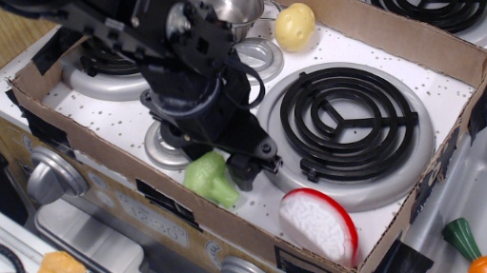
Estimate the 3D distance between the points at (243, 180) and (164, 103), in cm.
8.7
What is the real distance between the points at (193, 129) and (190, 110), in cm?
3.5
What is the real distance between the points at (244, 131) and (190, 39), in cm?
10.1
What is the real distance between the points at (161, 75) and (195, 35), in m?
0.034
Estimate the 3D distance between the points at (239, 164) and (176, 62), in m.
0.096
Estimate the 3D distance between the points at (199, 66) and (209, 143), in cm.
8.2
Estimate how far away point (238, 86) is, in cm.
35.8
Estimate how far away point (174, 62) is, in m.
0.295
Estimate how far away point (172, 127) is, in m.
0.381
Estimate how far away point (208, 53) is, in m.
0.297
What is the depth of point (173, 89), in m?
0.308
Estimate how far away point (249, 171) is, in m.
0.369
